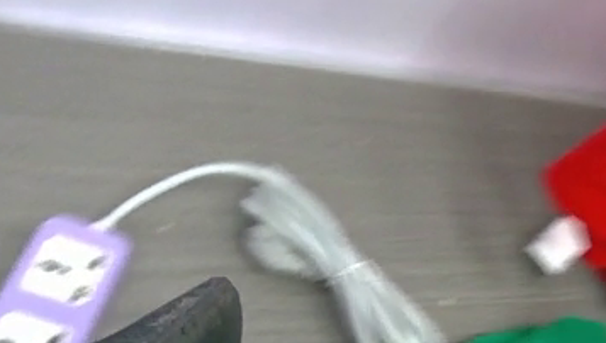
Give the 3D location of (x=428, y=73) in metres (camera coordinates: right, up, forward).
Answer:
(0.114, 0.087, 0.653)

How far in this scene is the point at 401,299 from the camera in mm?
482

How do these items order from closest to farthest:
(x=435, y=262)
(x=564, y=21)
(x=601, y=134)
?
(x=601, y=134)
(x=435, y=262)
(x=564, y=21)

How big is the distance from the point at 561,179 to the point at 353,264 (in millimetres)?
144

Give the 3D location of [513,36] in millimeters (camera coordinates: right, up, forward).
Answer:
(188, 121, 639)

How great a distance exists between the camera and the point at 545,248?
54.7 cm

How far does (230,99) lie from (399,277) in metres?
0.185

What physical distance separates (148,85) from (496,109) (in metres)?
0.300

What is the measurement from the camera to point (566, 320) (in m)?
0.497

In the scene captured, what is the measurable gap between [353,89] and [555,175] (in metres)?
0.216

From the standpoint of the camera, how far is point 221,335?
139 millimetres

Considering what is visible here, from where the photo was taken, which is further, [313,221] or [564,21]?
[564,21]

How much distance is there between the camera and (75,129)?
0.521 meters

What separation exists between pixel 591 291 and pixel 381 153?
8.10 inches

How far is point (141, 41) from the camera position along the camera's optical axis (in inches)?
22.90

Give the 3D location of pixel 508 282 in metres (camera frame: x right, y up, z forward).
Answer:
(0.159, -0.086, 0.548)

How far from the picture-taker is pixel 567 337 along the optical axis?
0.491 m

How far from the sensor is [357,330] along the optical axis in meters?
0.466

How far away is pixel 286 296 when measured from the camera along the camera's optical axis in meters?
0.492

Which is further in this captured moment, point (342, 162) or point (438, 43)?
point (438, 43)

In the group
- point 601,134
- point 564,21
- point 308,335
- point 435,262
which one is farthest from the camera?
point 564,21

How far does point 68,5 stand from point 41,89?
0.069 meters

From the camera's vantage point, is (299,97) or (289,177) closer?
(289,177)
